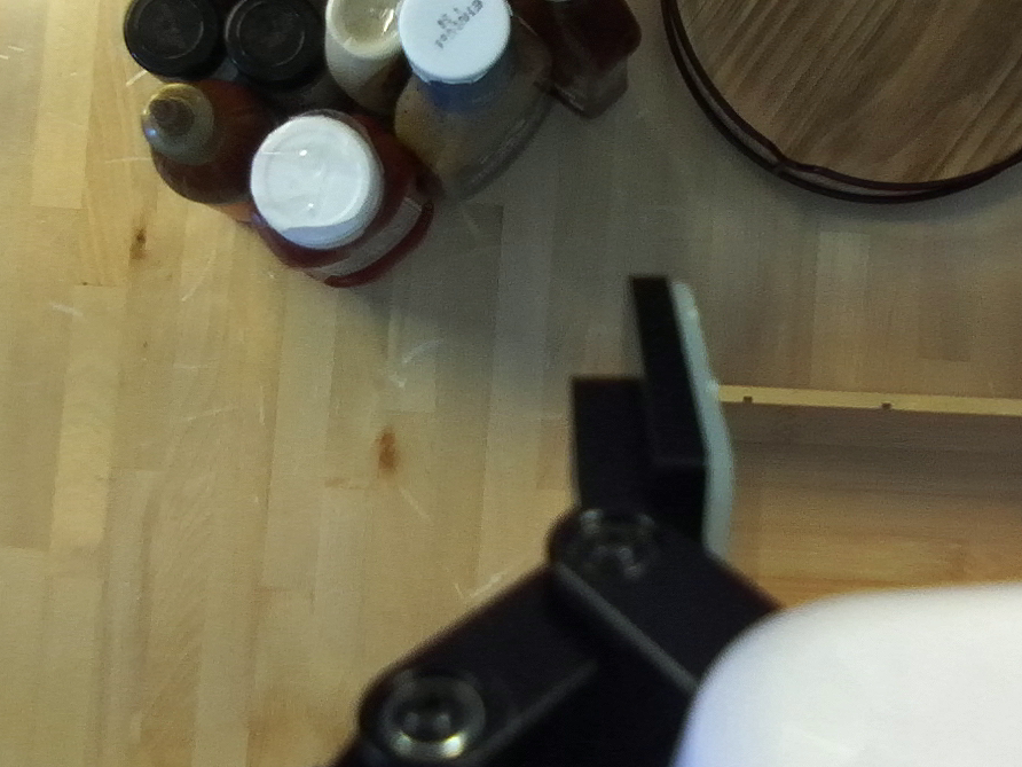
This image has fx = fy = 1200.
Operator: Sharing only one half of the picture, right or left, which half would mostly show the white lid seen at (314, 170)?
Robot: Left.
Operator: Seen through the back of a slide of this image, which side holds the white lid, right or left?
Robot: Right.
